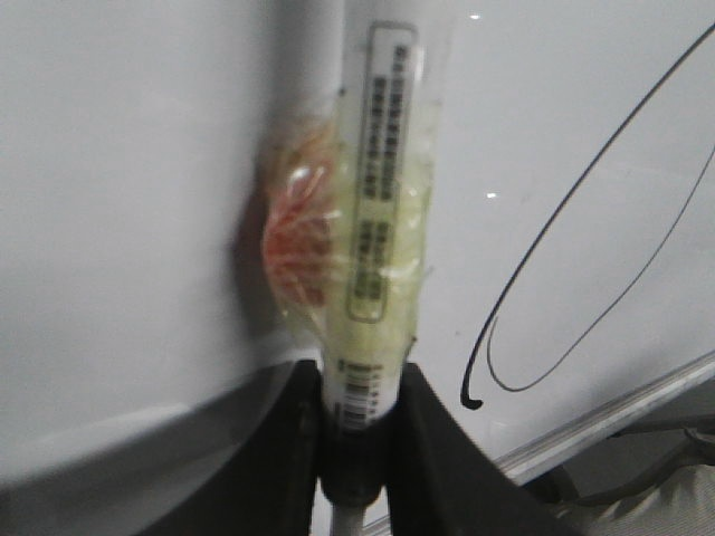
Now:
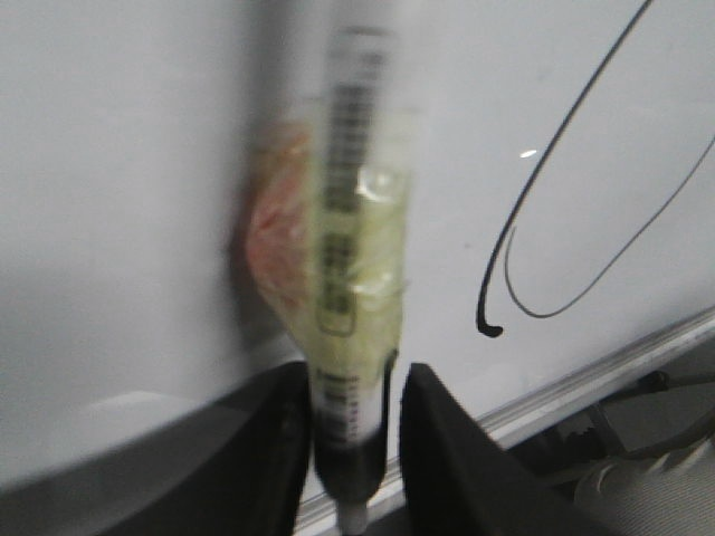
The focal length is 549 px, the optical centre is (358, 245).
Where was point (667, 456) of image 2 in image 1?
[619, 503]
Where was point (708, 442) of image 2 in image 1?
[658, 490]
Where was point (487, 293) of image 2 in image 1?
[471, 371]
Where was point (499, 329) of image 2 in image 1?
[479, 403]
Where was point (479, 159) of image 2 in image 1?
[473, 263]
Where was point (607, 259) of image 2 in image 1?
[573, 340]
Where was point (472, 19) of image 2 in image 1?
[475, 159]
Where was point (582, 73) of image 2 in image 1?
[560, 193]
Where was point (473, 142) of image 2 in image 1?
[468, 251]
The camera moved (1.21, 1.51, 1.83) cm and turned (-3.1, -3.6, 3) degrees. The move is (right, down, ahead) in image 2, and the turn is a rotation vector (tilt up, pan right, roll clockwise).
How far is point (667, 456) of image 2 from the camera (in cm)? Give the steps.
Same point in image 1: (619, 503)
Lens distortion: small
With the camera's turn undone = (619, 503) rotated by (3.1, 3.6, -3) degrees = (669, 461)
Disparity in y = 461 − 456 = 5 px, too small to triangulate
Depth by eye ≈ 80.5 cm
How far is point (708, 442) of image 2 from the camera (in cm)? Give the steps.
Same point in image 1: (658, 490)
Lens distortion: small
With the camera's turn undone = (658, 490) rotated by (3.1, 3.6, -3) degrees = (709, 447)
Disparity in y = 447 − 442 = 5 px, too small to triangulate
Depth by eye ≈ 82.4 cm
